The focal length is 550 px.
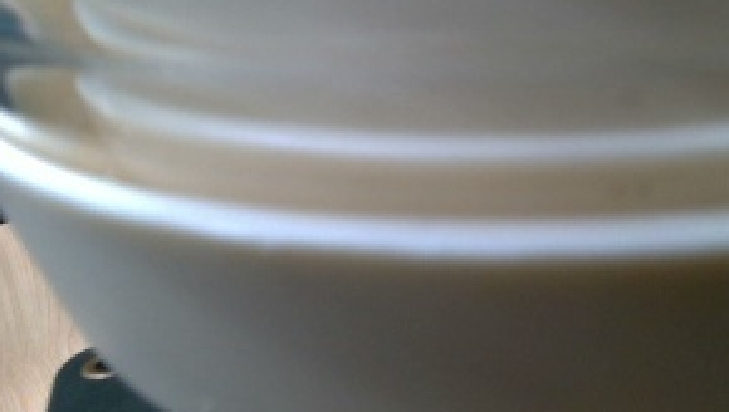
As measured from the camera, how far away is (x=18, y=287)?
1.109ft

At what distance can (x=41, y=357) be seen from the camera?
28.6cm

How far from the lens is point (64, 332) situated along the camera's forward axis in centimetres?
30.1

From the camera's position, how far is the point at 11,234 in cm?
39.0
